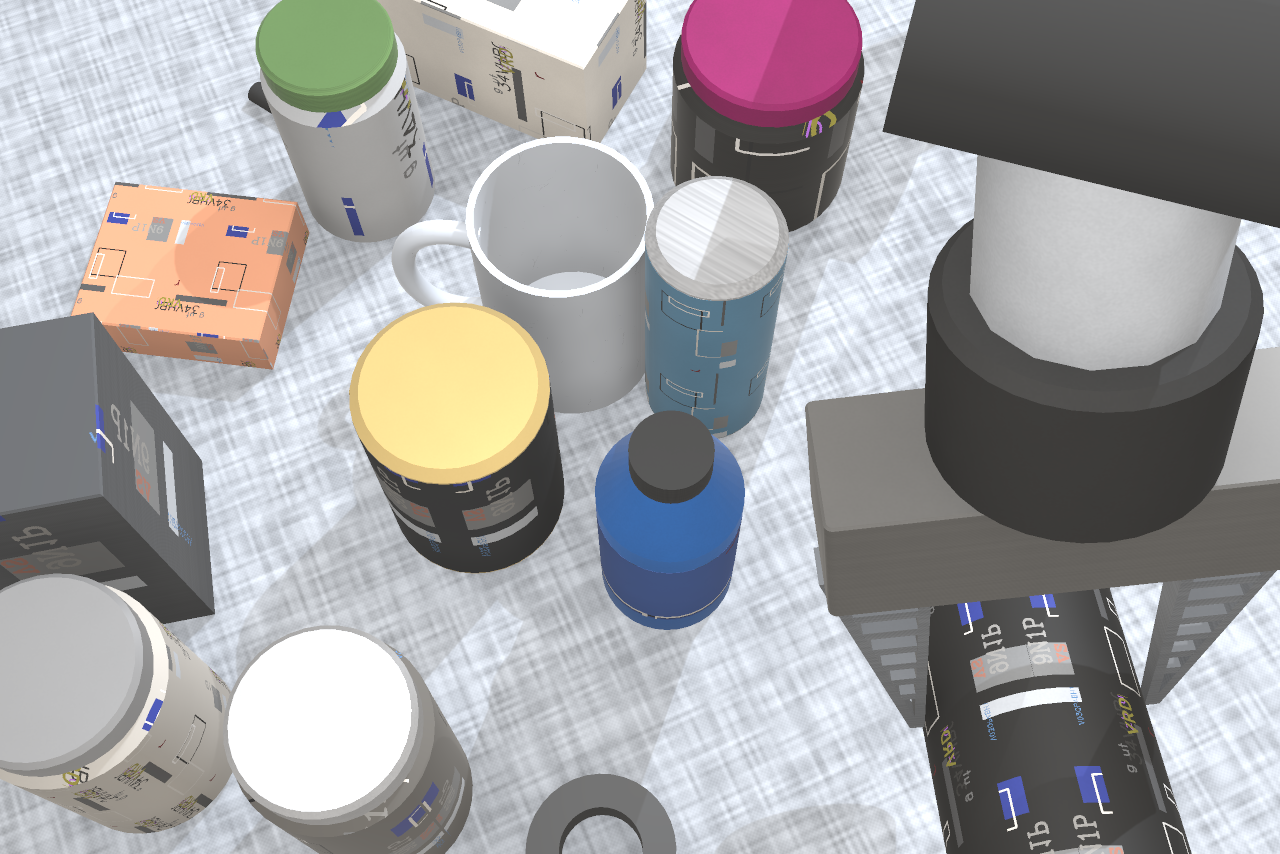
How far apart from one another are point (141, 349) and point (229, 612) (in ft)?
0.435

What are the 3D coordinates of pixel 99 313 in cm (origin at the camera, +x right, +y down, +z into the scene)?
(-23.8, -5.0, 63.1)

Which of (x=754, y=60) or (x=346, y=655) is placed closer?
(x=346, y=655)

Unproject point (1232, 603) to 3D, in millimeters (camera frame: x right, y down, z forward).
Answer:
(164, 49, 396)

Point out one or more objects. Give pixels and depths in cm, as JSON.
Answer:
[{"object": "mug", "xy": [555, 244], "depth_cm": 64.3}]

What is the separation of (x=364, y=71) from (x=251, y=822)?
0.994 feet

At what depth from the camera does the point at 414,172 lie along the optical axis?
64.6 centimetres

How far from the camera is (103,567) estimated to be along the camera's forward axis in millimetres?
534

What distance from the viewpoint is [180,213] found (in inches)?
25.68

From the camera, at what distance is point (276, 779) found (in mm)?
440

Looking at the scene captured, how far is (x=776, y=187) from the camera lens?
0.634 metres

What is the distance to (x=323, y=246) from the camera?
67.7cm

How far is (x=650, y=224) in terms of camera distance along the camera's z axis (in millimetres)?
527

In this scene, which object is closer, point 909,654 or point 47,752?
point 909,654

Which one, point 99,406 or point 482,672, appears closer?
point 99,406

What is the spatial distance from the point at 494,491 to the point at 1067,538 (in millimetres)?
258

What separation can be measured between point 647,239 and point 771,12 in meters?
0.144

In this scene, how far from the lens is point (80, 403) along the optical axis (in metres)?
0.492
